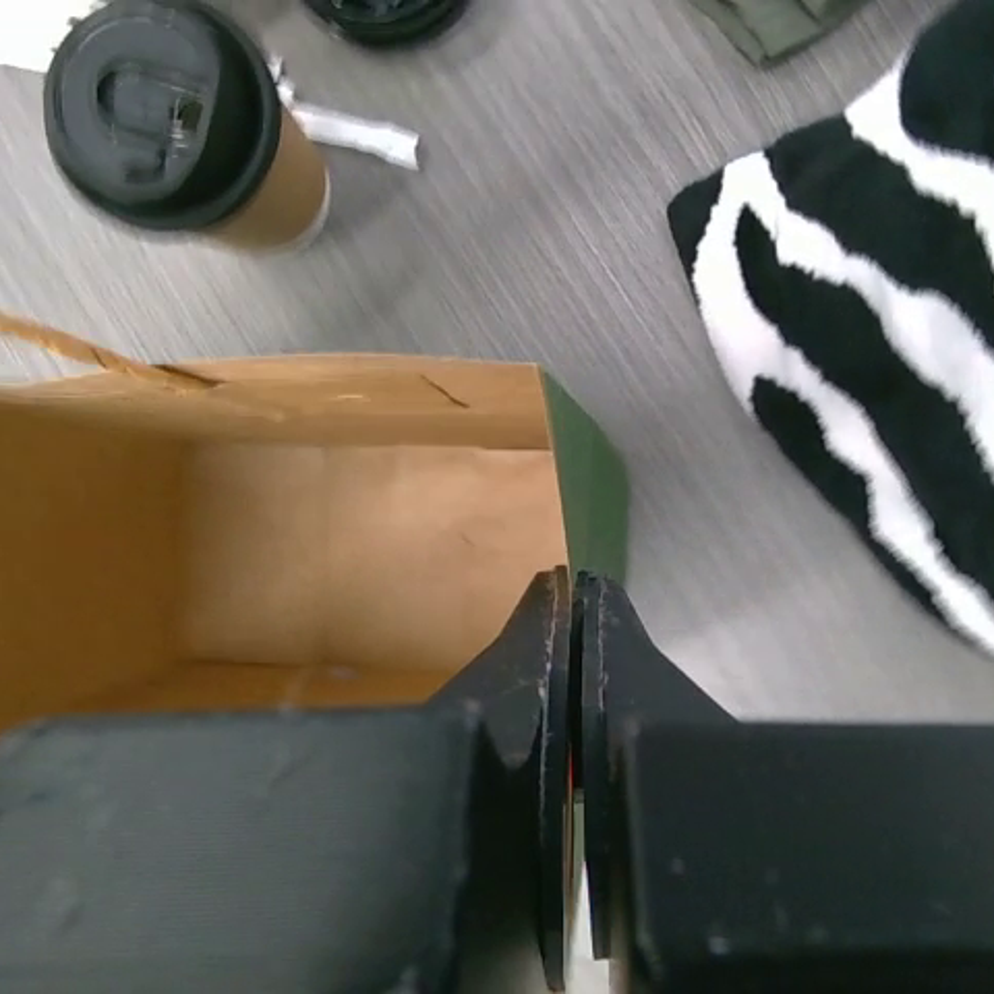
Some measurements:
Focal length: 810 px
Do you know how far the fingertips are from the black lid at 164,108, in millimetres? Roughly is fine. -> 259mm
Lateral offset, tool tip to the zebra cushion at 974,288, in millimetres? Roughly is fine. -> 130mm right
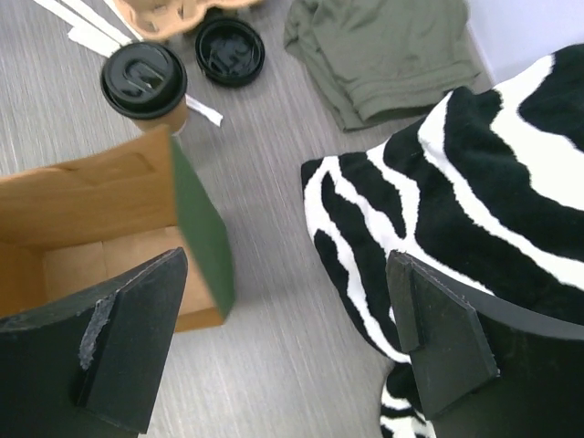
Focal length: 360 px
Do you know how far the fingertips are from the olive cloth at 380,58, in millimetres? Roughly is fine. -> 438mm
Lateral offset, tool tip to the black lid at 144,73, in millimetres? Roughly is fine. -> 153mm left
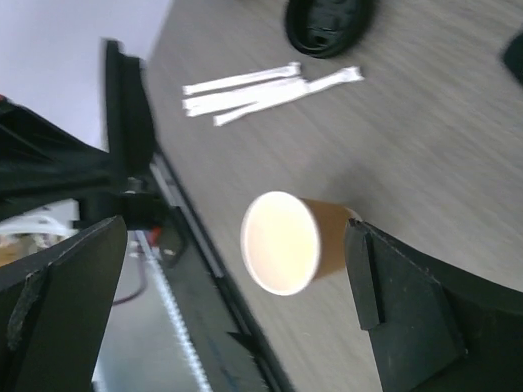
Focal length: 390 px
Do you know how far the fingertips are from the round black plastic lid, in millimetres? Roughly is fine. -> 319mm
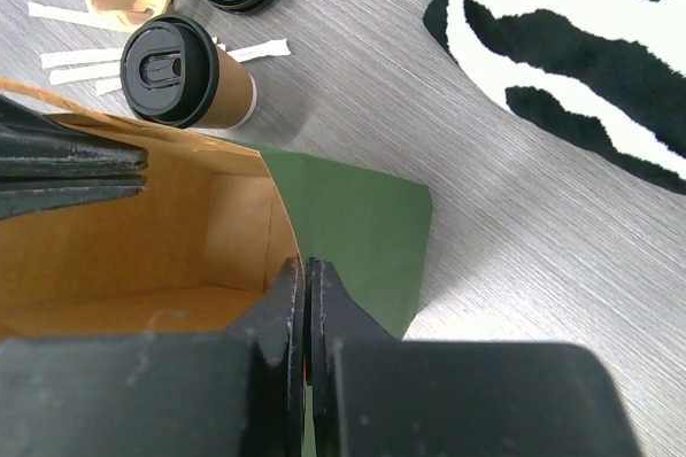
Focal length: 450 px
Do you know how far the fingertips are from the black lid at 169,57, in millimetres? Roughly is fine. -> 255mm
